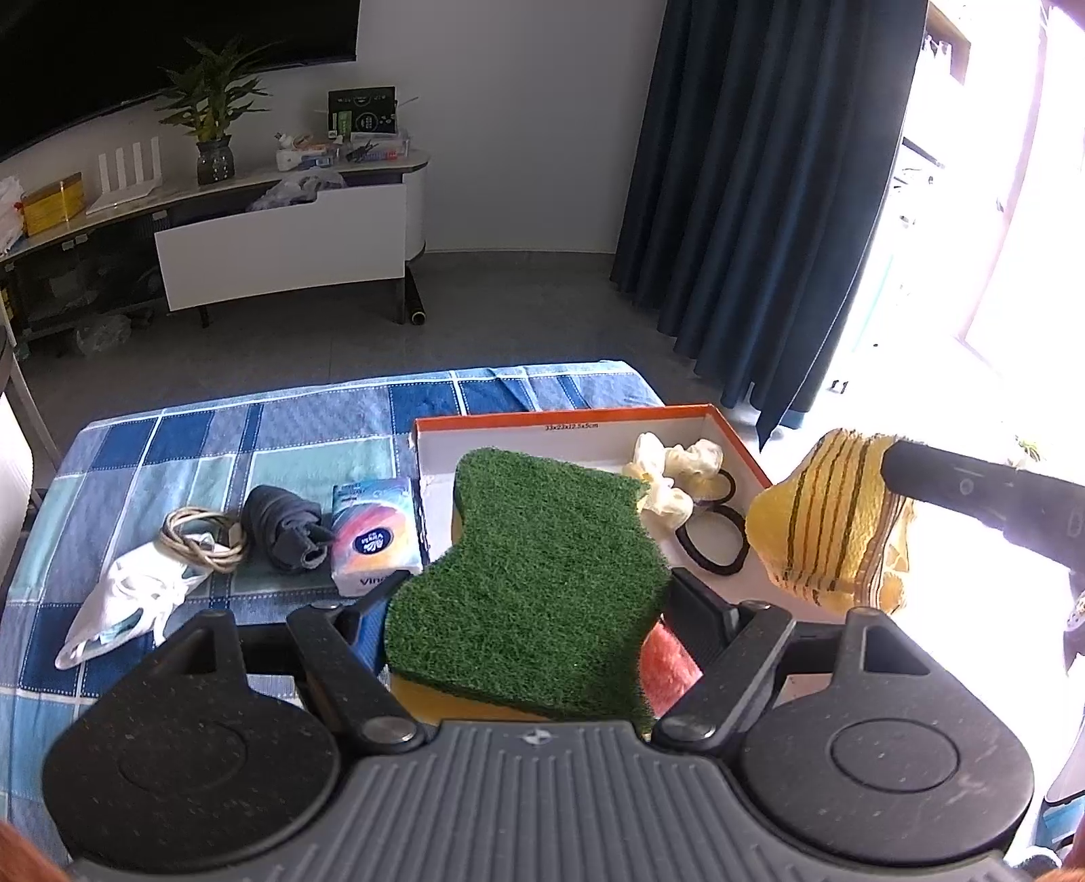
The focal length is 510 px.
**Check whether the sponge near 536,614 measures more than 4 cm from side to side.**
yes

**Along the viewing direction, how far away is the orange-rimmed white box near 597,439 (cm)?**
36.1 cm from the camera.

**Which is farther away in this picture, the blue cloth near 126,473 or the sponge near 536,614?**
My answer is the blue cloth.

**How distant is the yellow cloth near 826,534 from the blue cloth near 126,473 (cm)?**
That's roughly 46.8 cm.

